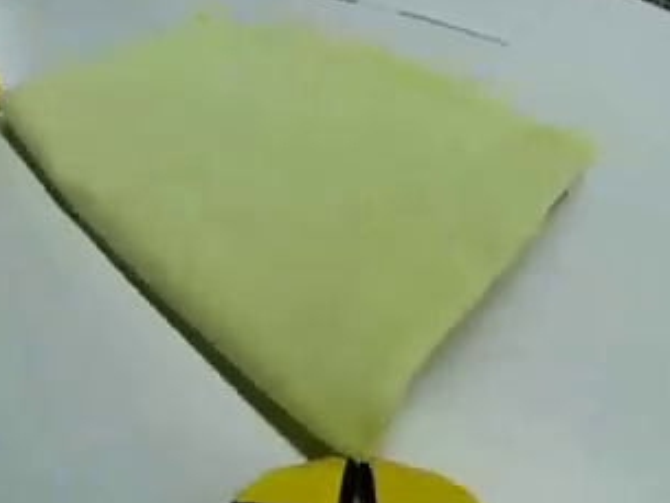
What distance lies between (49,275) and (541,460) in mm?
195

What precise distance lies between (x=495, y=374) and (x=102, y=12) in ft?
1.934

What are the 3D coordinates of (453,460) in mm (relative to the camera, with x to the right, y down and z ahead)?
(34, 61, 123)

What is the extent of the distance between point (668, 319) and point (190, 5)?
20.53 inches

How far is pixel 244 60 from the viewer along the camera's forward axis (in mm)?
306

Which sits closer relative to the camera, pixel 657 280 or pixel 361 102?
pixel 657 280

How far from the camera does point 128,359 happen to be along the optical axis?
143mm

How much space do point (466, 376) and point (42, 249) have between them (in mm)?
181

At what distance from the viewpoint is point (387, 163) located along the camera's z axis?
8.14 inches

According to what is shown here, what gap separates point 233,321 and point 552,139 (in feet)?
0.638

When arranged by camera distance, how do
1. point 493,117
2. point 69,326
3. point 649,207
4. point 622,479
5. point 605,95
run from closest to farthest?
point 622,479 → point 69,326 → point 649,207 → point 493,117 → point 605,95

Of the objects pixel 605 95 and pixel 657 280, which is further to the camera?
pixel 605 95

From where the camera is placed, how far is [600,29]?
17.32 inches

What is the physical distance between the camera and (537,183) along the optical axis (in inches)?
7.94

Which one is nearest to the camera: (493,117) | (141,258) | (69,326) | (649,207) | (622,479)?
(622,479)

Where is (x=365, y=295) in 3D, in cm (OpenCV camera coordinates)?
(1.0, 1.4, 15.1)

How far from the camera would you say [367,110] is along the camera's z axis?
249 mm

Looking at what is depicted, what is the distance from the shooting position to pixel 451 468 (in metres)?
0.121

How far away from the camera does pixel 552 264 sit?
17.8 centimetres

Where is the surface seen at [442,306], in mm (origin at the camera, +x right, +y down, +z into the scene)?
(35, 18, 149)

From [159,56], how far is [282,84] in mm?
124

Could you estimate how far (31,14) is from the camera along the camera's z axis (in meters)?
0.533

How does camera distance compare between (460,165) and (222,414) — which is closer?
(222,414)
